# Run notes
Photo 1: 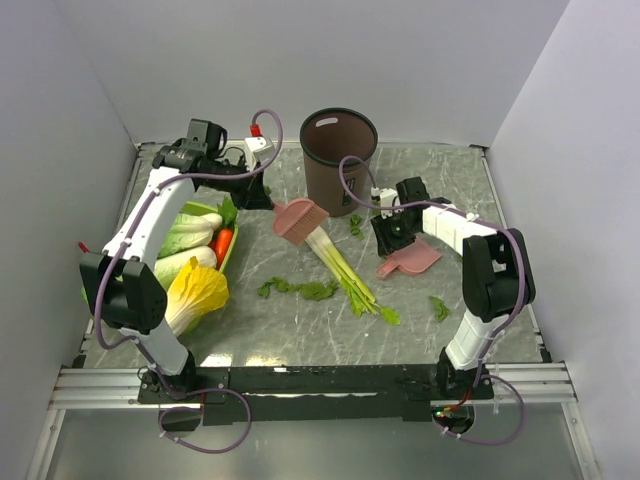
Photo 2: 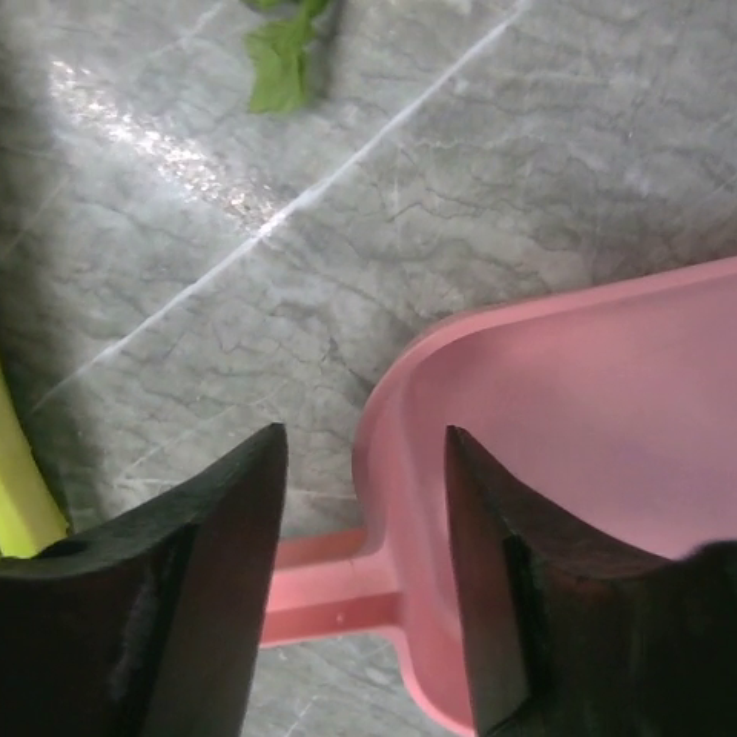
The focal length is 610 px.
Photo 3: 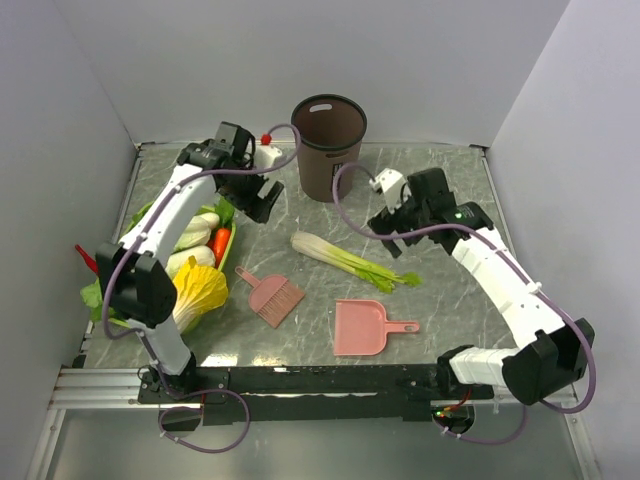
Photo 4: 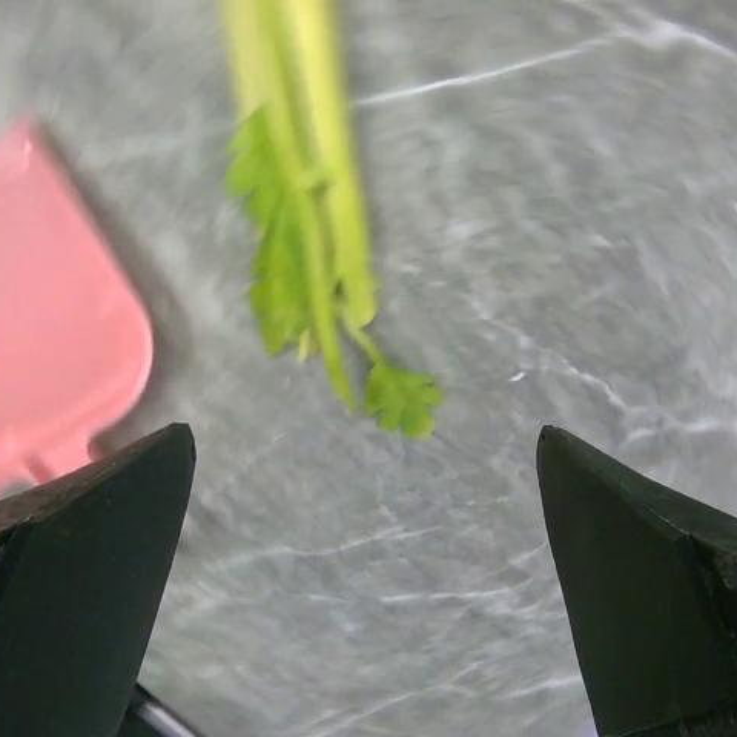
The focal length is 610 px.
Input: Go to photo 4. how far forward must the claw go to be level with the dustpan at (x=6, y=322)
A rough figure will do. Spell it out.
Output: Eleven centimetres.
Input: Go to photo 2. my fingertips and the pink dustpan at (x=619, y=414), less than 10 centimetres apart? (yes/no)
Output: Yes.
